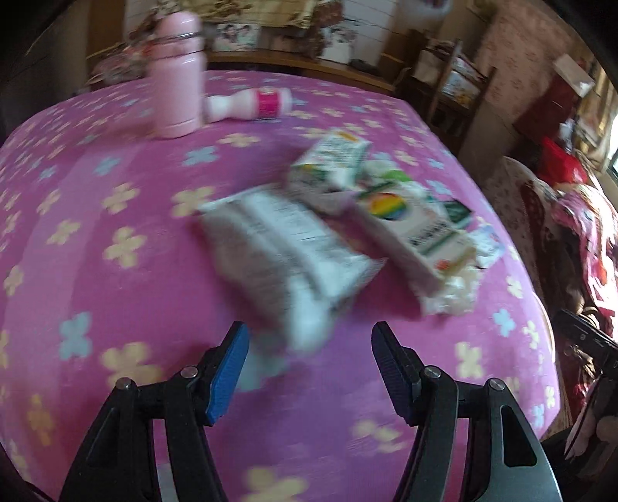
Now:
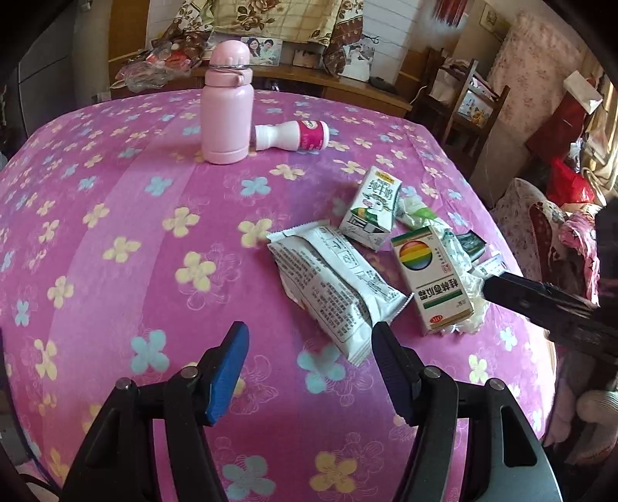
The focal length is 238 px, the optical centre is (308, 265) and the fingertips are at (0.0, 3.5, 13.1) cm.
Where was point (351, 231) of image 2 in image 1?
[300, 193]
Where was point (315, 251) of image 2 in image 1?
[251, 217]
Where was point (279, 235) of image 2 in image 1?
[218, 203]
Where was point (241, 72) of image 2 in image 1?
[186, 40]
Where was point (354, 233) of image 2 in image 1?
[304, 195]
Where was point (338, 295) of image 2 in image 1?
[274, 265]
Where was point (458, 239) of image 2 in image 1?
[441, 206]
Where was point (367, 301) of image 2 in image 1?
[315, 270]
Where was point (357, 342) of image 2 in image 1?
[303, 322]
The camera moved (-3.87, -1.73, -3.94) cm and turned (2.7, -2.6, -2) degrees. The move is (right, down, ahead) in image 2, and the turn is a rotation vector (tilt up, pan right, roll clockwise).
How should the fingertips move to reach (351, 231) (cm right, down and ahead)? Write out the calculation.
Same point in image 1: (300, 193)
Lens distortion: small
With the camera's turn undone = (300, 193) rotated by (-2.7, 2.6, 2) degrees = (313, 205)
Parallax in x = 313 - 351 = -38 px
Pixels from centre = 313 - 308 = 5 px
Depth = (focal length * move right - pixels from centre * move ahead) / parallax = (238 * (-3.87) - 5 * (-3.94)) / (-38) = (-921.06 - (-19.7)) / (-38) = -901.36 / (-38) = 23.7 cm
Right of the camera ≈ 4.4 cm
Down from the camera ≈ -3.5 cm
From the fingertips = (right, down, depth) - fingertips = (4.4, -3.5, 23.7) - (0.0, 3.5, 13.1) = (4.4, -7.0, 10.6) cm
Between the fingers? no
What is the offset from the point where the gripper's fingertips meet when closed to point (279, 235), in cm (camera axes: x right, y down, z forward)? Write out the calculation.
Same point in image 1: (218, 203)
Lens distortion: too large to triangulate
Estimated depth ≈ 22.1 cm
Right of the camera = (x - centre x) * depth / focal length = (279 - 308) * 22.1 / 238 = -2.7 cm
Down from the camera = (y - centre y) * depth / focal length = (235 - 265) * 22.1 / 238 = -2.8 cm
From the fingertips = (right, down, depth) - fingertips = (-2.7, -2.8, 22.1) - (0.0, 3.5, 13.1) = (-2.7, -6.3, 9.0) cm
Between the fingers? no
